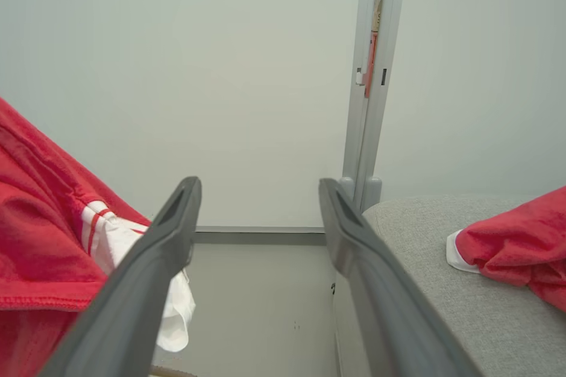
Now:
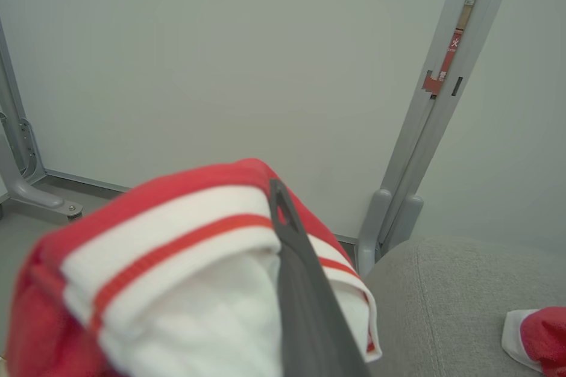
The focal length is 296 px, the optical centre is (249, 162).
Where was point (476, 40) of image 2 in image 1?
[389, 36]
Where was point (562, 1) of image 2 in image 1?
out of view
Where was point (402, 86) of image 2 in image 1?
[340, 84]
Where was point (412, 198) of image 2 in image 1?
[371, 179]
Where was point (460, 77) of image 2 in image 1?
[384, 69]
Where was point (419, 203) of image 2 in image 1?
[378, 183]
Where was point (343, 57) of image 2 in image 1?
[286, 69]
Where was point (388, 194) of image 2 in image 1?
[350, 180]
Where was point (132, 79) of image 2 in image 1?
[102, 120]
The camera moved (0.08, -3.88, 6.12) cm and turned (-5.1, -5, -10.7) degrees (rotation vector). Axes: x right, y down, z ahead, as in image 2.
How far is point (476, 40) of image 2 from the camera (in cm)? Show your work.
Same point in image 1: (389, 36)
Lens distortion: too large to triangulate
Depth ≈ 49.0 cm
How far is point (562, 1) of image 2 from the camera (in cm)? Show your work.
Same point in image 1: out of view, so can't triangulate
Depth ≈ 43.4 cm
